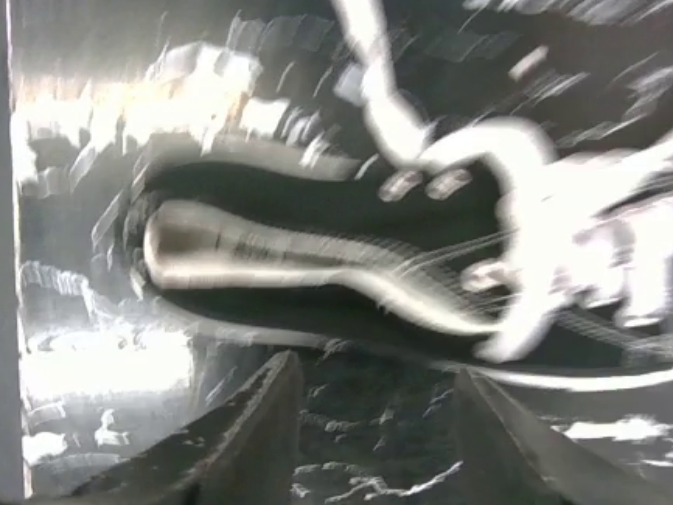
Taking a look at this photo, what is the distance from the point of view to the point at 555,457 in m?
0.085

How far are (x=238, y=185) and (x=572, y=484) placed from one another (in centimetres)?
13.3

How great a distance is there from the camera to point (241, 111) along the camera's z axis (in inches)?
9.40

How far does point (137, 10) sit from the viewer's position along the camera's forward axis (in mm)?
236

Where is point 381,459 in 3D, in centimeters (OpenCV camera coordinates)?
(1.8, 8.2, 23.5)

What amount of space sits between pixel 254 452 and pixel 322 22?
0.191 metres

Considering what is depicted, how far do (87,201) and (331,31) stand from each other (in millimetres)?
113

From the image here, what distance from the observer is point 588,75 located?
10.28 inches

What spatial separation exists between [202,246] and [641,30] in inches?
8.65

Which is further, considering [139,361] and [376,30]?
[376,30]

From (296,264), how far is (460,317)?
0.051 m

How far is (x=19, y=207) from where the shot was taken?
22.5cm

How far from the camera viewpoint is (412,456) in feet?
0.777

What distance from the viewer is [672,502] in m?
0.067

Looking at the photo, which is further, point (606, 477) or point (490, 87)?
point (490, 87)

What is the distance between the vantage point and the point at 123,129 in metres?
0.232

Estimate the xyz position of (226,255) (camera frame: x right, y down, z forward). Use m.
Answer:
(-0.030, 0.001, 0.172)

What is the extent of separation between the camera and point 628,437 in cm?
25.1

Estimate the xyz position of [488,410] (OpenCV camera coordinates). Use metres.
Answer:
(0.027, 0.029, 0.106)

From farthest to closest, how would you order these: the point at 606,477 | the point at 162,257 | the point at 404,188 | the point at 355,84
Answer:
1. the point at 355,84
2. the point at 404,188
3. the point at 162,257
4. the point at 606,477

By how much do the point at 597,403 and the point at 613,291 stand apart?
0.068 metres

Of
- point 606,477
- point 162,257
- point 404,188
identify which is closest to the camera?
point 606,477

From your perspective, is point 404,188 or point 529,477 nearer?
point 529,477
